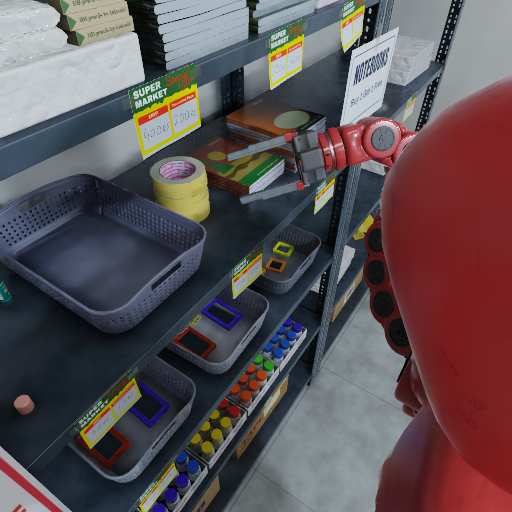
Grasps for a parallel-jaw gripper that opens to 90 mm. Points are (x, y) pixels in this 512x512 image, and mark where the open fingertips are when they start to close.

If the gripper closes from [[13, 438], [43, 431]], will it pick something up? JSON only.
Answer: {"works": false, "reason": "misses"}

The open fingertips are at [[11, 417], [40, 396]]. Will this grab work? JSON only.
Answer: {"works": true}

